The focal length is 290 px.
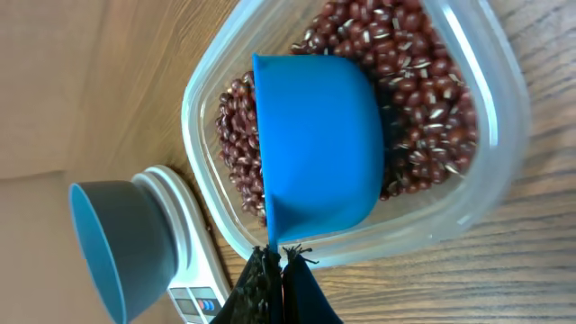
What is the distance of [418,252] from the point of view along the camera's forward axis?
0.172 metres

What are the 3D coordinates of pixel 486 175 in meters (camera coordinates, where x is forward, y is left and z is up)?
(0.078, -0.054, -0.004)

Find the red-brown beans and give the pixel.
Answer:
(423, 81)

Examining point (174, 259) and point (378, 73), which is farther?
point (174, 259)

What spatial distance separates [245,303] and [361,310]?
0.182 metres

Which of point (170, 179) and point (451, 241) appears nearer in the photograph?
point (451, 241)

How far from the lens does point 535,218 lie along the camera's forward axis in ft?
0.428

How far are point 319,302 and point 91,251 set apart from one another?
1.392 feet

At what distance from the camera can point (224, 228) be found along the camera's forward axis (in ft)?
0.571

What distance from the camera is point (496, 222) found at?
0.141m

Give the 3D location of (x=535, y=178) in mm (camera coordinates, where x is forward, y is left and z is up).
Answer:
(127, -110, -8)

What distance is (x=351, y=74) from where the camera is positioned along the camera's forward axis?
113mm

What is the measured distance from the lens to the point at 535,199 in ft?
0.423

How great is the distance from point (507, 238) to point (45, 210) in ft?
3.946

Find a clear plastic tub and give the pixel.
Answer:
[504,135]

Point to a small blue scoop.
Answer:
(314, 135)

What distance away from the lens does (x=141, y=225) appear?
29.0 centimetres

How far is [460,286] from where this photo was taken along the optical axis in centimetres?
16.0

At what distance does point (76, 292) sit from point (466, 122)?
3.882ft

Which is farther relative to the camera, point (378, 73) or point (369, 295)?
point (369, 295)
